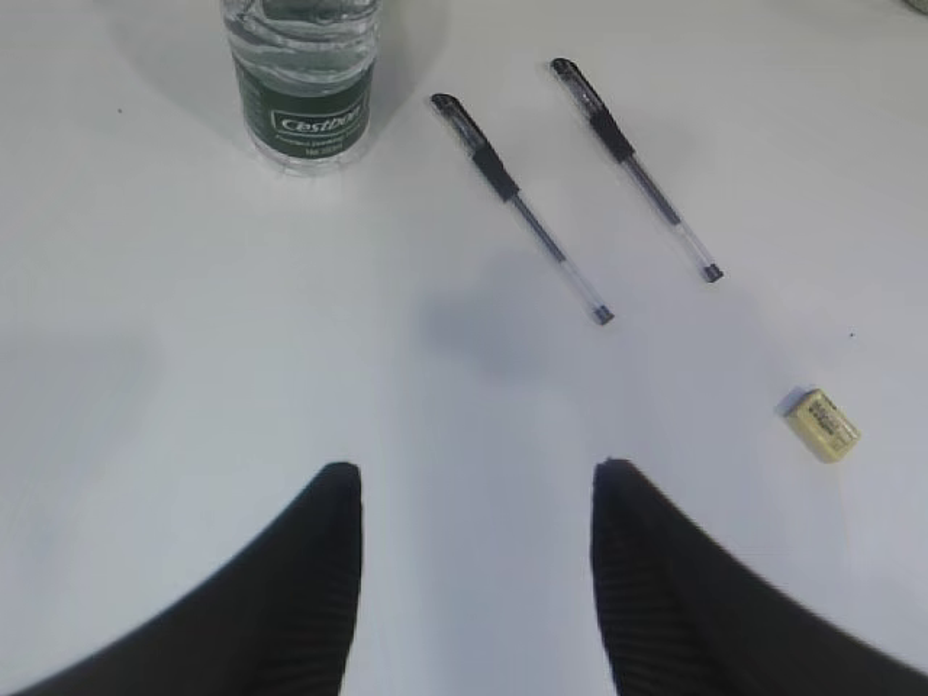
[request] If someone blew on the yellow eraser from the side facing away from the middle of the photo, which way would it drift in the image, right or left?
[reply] left
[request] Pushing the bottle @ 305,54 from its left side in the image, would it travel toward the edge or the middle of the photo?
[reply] the middle
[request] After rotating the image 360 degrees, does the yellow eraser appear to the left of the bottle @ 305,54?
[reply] no
